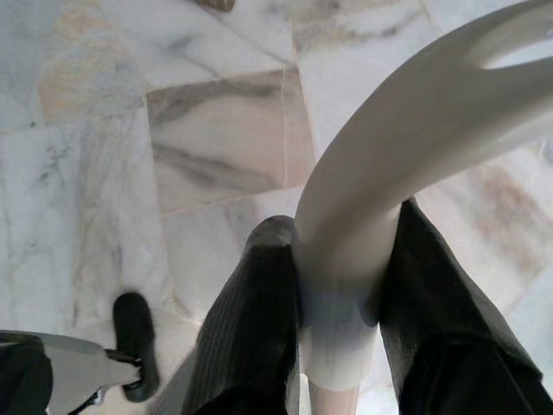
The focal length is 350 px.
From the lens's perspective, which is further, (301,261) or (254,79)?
(254,79)

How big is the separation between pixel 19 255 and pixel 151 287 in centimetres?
26.7

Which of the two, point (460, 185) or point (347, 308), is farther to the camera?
point (460, 185)

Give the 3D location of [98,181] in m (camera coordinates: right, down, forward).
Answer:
(-0.349, -0.043, 0.683)

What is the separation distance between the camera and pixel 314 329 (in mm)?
81

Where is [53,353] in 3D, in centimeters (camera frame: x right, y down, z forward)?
(-24.1, 16.1, 37.5)

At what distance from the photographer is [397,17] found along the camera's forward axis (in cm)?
71.3

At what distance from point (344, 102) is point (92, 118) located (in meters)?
0.50

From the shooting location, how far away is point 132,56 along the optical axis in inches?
27.66

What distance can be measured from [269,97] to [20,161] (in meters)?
0.51

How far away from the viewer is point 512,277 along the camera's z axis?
68.3 cm

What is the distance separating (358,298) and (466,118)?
5.3cm

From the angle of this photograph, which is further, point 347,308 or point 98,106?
point 98,106

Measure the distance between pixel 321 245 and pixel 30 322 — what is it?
2.617 ft

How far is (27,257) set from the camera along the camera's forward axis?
2.210ft

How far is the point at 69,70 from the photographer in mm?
703

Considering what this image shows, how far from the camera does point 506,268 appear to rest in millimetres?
684

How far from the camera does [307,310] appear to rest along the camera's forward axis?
0.08 m

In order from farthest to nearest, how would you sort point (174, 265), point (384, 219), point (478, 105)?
point (174, 265) > point (478, 105) > point (384, 219)

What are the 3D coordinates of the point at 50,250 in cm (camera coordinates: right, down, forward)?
(-43.9, 9.1, 67.4)

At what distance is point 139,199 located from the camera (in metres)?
0.68

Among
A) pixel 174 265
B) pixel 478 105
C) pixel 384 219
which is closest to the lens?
pixel 384 219

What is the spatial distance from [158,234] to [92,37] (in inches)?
16.73
